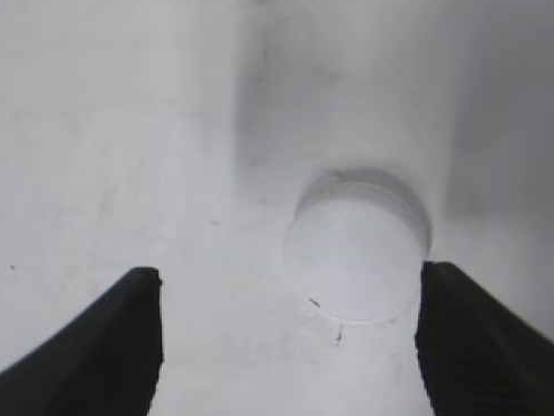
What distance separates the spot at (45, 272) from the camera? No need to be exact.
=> Depth: 7in.
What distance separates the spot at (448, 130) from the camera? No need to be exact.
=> Depth: 5in.
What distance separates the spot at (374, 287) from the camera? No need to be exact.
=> Depth: 6in.
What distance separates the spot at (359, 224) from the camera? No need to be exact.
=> Depth: 6in.
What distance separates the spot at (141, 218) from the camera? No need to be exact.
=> Depth: 7in.
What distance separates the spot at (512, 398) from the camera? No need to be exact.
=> Depth: 3in.
